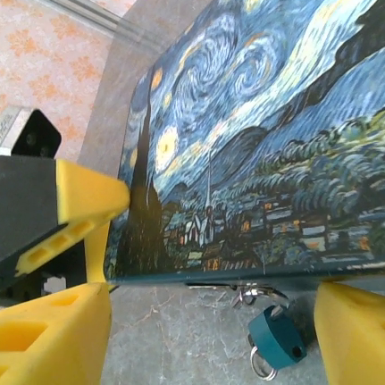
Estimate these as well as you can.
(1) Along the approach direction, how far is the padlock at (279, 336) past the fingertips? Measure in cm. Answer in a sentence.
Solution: Moving straight along its axis, the tool tip reaches the level of the padlock at (279, 336) after 3.6 cm.
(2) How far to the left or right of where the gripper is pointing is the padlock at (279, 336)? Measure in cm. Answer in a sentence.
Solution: Lining my fingers up with the padlock at (279, 336) takes a sideways move of 2.9 cm to the right.
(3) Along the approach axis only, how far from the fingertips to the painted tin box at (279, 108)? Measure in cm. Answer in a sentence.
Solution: The forward distance from the fingertips along the approach axis to the painted tin box at (279, 108) is 3.2 cm.
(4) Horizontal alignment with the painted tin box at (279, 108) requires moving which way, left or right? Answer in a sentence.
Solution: Measured against the claw, the painted tin box at (279, 108) lies right.
